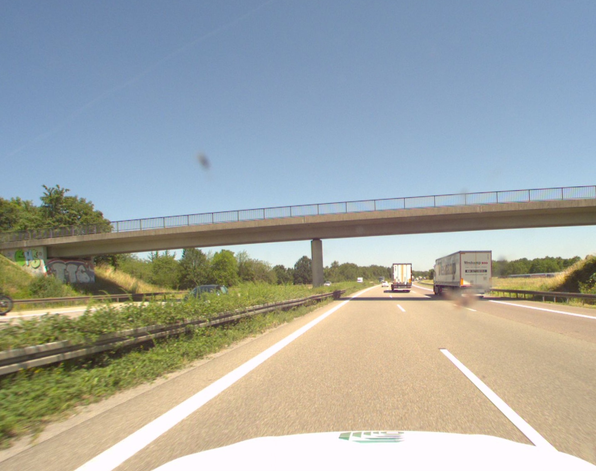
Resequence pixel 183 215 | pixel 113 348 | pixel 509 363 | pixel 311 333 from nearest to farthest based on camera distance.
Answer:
pixel 509 363 → pixel 113 348 → pixel 311 333 → pixel 183 215

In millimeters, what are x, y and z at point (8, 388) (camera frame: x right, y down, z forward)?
(-3602, 1949, 5642)

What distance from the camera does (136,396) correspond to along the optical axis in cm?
566

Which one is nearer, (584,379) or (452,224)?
(584,379)

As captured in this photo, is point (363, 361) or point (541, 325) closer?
point (363, 361)

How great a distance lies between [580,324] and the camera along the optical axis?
1226 cm

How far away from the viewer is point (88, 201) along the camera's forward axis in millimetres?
57617

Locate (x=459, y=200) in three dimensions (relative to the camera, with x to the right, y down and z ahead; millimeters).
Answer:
(12645, -2704, 30063)

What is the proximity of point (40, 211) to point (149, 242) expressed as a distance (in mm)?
20888

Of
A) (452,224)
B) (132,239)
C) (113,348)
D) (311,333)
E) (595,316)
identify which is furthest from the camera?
(132,239)

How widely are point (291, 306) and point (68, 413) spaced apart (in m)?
15.5

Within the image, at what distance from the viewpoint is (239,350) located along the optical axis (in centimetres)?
916

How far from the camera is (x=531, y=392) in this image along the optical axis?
4.77 m

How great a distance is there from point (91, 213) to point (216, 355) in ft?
170

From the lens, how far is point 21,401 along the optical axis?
5.15 metres

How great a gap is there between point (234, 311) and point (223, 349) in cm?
284

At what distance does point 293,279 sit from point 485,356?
15898 mm

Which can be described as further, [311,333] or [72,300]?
[72,300]

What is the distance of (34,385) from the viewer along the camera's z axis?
18.6ft

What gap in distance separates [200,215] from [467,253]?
23.0 m

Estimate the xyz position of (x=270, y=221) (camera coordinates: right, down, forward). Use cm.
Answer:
(-201, -110, 3511)

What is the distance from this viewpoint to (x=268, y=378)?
6.34m

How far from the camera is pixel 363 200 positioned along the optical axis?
3275 cm
